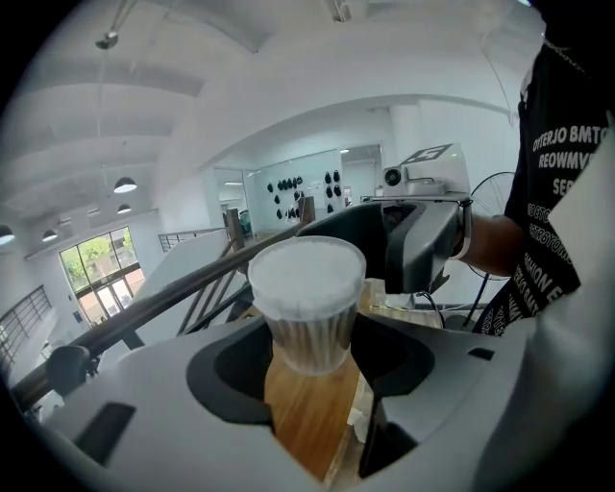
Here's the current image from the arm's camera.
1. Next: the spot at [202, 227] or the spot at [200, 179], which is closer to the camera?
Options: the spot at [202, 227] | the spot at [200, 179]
the spot at [200, 179]
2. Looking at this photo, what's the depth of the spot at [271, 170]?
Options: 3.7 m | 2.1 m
3.7 m
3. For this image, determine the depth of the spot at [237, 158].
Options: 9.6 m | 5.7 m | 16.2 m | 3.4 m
3.4 m
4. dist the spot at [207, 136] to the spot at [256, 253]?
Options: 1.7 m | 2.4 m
2.4 m
